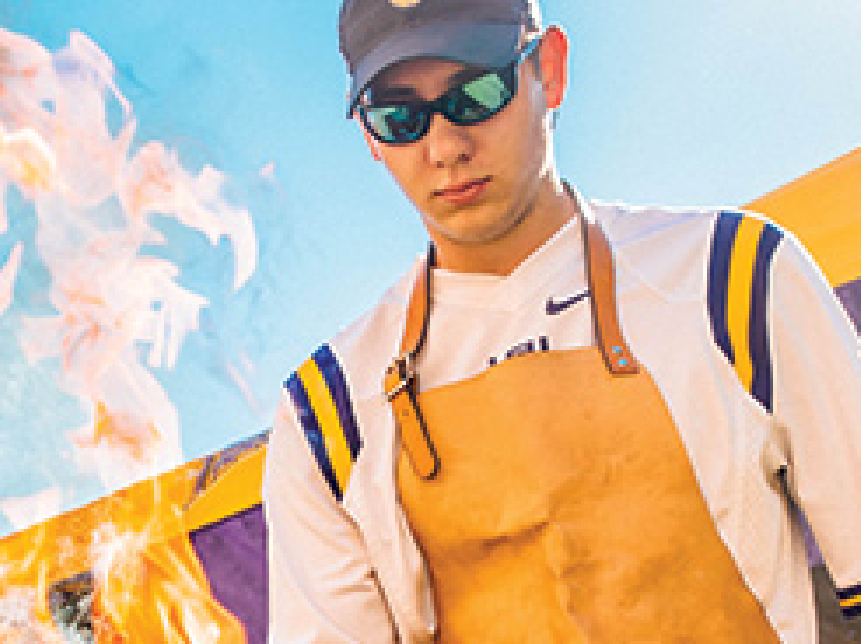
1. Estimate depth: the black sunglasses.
4.6 ft, roughly.
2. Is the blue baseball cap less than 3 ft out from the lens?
no
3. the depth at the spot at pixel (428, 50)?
Its depth is about 4.5 ft.
